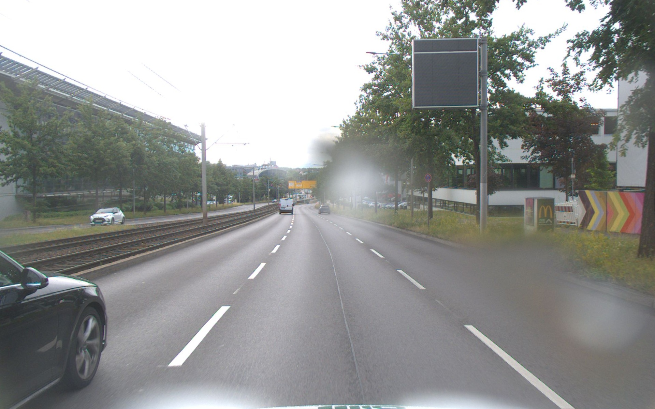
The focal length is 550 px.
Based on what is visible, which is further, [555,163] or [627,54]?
[555,163]

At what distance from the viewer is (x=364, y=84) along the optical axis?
103ft

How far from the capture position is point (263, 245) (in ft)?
63.1

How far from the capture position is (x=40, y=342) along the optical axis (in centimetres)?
370

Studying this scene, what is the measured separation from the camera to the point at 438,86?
20.3m

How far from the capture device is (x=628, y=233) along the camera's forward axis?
1304 centimetres

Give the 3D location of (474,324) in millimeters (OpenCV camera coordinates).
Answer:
(1817, 1512, 7069)

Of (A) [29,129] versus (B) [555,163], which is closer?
(B) [555,163]

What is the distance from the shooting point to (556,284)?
1084 centimetres

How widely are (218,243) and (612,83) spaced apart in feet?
43.6

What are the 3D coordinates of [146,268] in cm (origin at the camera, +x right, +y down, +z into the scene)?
(-418, 143, 1237)

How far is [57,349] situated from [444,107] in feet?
59.4

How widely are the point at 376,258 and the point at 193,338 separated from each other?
382 inches

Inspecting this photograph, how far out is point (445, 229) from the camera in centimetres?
2446

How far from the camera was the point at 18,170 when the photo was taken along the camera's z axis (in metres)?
45.3

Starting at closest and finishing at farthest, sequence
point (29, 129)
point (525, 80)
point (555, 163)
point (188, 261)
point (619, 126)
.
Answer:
point (619, 126) → point (188, 261) → point (525, 80) → point (555, 163) → point (29, 129)

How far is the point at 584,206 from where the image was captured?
981 inches

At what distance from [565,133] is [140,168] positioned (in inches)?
1992

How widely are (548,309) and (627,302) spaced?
1615 mm

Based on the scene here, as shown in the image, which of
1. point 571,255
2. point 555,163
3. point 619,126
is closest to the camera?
point 619,126

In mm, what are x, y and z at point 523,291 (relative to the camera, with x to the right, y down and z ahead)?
(3458, 1555, 9977)

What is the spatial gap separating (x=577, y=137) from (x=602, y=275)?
24.8 m

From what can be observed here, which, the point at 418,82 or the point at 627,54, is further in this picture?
the point at 418,82
